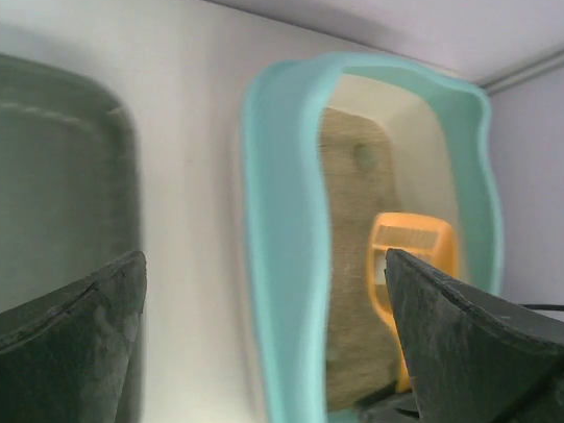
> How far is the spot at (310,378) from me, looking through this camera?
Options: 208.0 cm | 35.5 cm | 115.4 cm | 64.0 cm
35.5 cm
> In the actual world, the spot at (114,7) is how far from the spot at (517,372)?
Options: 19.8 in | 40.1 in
19.8 in
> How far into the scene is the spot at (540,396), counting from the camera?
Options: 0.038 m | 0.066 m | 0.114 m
0.066 m
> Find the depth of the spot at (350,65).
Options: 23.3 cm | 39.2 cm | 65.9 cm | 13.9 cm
39.2 cm
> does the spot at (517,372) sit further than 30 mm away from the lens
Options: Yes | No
Yes
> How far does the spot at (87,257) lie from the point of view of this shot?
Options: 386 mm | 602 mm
386 mm
